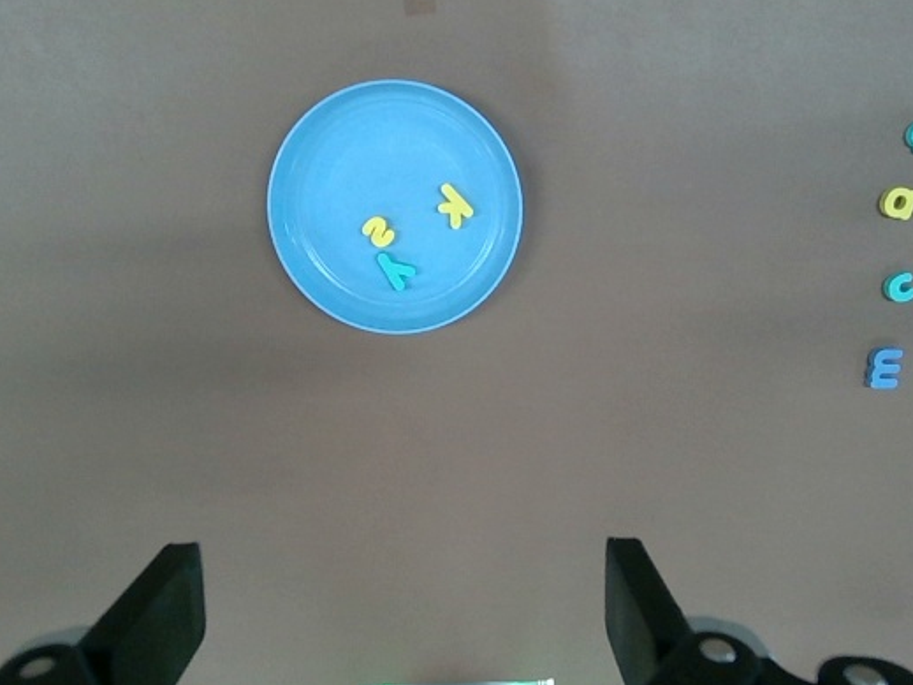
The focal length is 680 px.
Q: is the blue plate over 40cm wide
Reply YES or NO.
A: NO.
